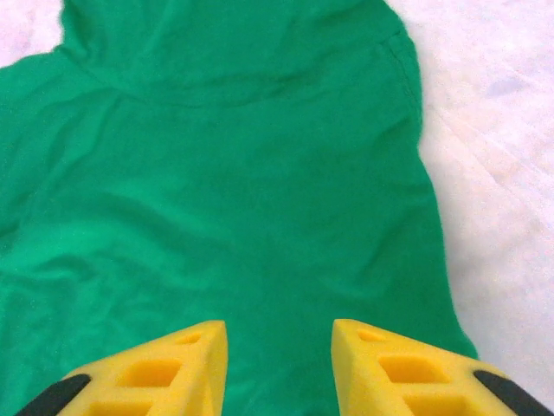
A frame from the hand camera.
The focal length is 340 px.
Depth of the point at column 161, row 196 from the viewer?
Close to 19.3 centimetres.

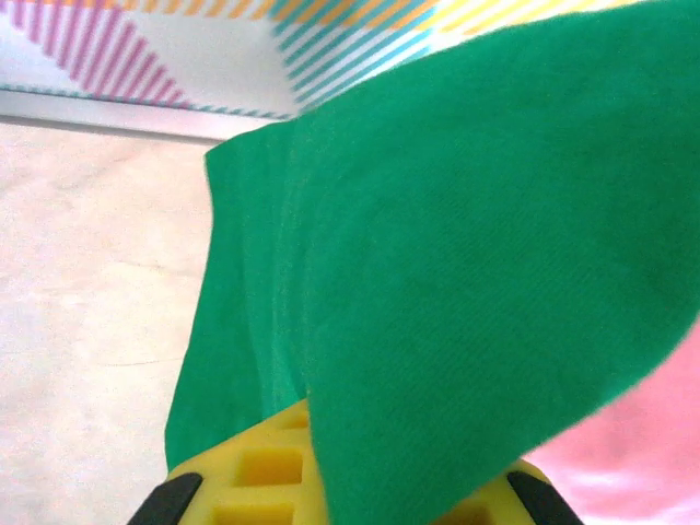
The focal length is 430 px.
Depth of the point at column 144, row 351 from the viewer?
Close to 27.5 centimetres.

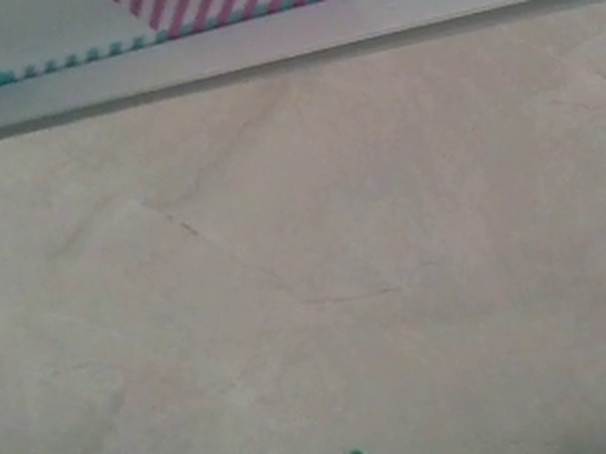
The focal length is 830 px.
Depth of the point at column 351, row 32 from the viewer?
Close to 32.4 centimetres.

